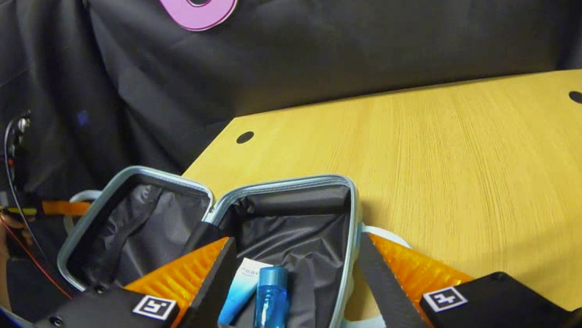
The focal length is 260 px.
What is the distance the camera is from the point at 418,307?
0.074 m

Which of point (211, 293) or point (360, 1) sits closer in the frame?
point (211, 293)

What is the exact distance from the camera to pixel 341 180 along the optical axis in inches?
13.67

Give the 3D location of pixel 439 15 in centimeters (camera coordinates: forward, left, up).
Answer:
(40.8, -34.7, 37.6)

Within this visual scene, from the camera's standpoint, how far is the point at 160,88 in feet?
2.531

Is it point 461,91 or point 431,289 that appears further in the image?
point 461,91

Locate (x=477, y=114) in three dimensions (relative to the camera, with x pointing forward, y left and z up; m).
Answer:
(0.417, -0.397, 0.104)

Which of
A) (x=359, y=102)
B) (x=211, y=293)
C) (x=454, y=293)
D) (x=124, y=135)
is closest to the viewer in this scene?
(x=454, y=293)

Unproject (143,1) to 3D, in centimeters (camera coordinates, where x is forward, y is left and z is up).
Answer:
(52.1, 47.0, 55.4)

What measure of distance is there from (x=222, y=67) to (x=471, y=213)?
0.713 meters

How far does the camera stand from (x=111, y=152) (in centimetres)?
76.0

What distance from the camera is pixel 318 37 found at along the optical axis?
1.757ft

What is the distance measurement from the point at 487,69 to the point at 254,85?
0.661m

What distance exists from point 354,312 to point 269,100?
2.117 feet

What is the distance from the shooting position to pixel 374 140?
0.499m

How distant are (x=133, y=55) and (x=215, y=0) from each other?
1.370ft

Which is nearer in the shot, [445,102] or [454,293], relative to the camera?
[454,293]

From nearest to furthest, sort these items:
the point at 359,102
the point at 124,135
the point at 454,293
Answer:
the point at 454,293, the point at 359,102, the point at 124,135

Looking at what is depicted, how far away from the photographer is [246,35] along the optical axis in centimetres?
56.6

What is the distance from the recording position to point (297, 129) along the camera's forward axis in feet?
2.116

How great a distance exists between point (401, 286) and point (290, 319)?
25.6 cm

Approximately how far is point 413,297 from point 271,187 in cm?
32.3

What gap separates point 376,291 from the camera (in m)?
0.104
